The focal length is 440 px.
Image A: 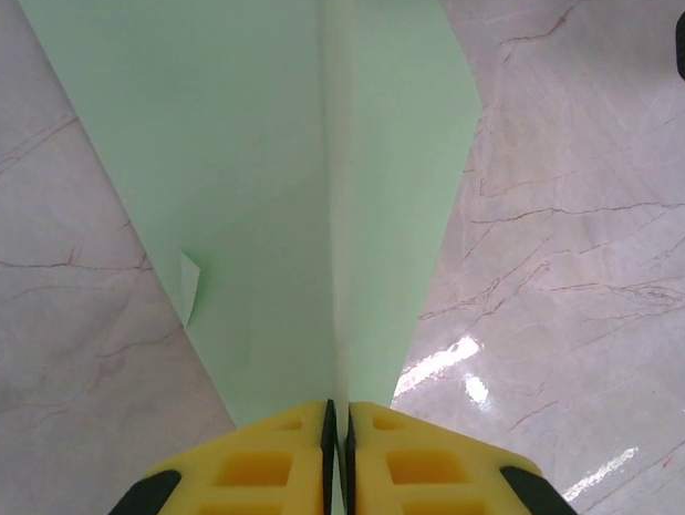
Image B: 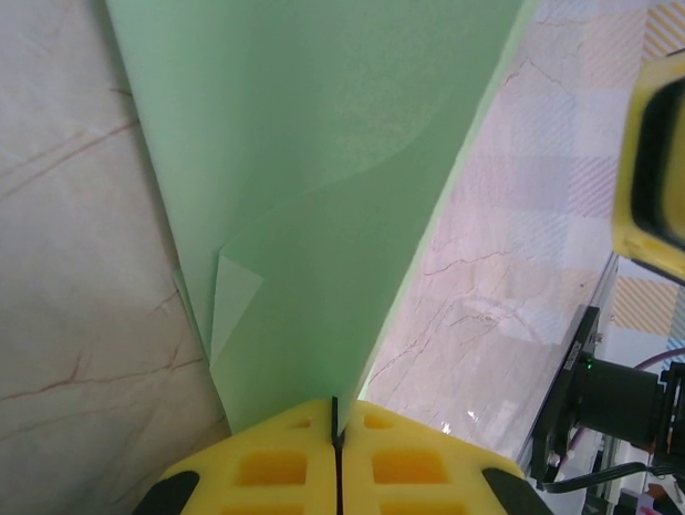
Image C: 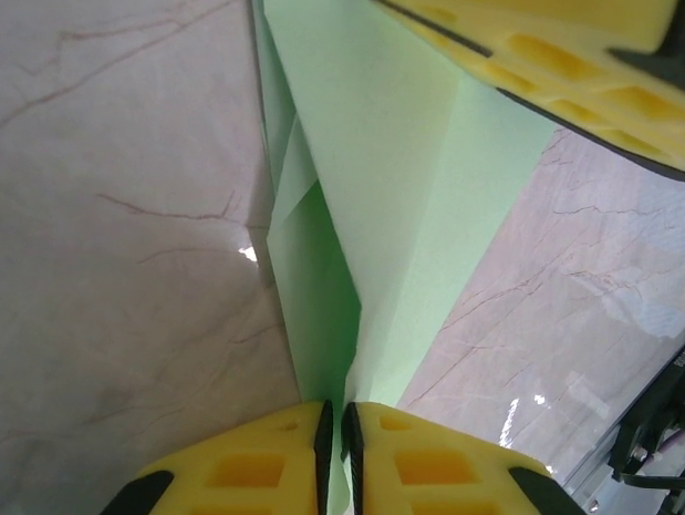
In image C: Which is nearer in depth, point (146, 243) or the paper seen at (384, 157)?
point (146, 243)
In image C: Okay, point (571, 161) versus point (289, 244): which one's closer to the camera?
point (289, 244)
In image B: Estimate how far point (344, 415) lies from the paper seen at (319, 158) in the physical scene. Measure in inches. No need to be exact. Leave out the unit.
2
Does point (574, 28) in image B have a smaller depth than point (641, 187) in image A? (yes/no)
No.
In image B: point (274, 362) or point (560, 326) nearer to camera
point (274, 362)
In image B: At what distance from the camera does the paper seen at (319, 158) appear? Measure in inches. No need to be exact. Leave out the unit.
3
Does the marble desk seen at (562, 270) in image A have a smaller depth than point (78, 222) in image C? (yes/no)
No.
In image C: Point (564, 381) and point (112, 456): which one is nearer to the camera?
point (112, 456)
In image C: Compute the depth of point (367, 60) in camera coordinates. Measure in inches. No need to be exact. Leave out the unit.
3
